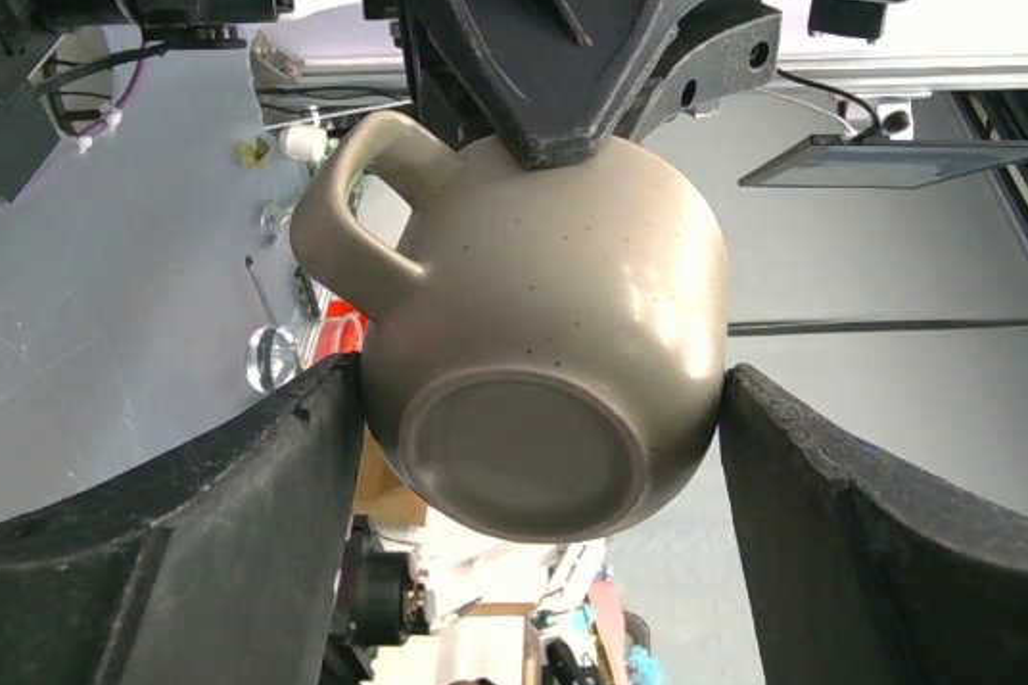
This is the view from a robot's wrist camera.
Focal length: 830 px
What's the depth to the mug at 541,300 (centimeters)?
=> Looks like 12 centimeters.
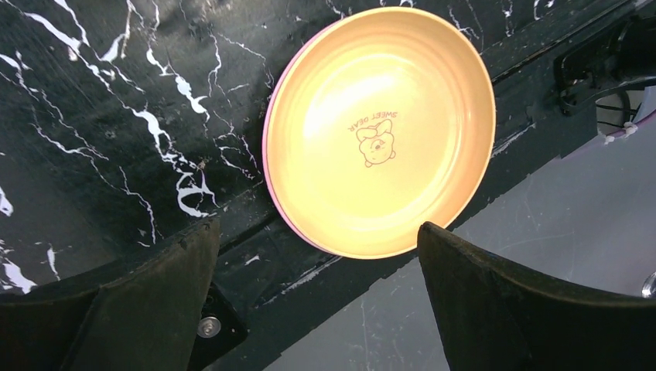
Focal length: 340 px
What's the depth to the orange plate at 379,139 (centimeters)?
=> Looks like 29 centimeters.
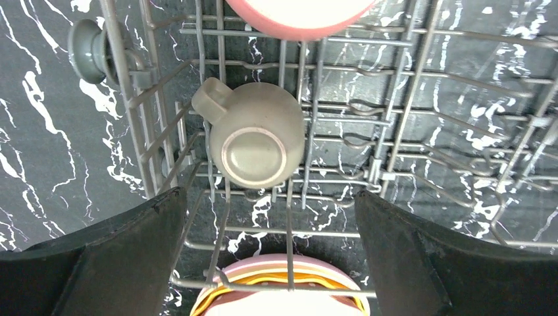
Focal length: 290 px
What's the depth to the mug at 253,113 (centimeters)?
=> Looks like 17 centimeters.
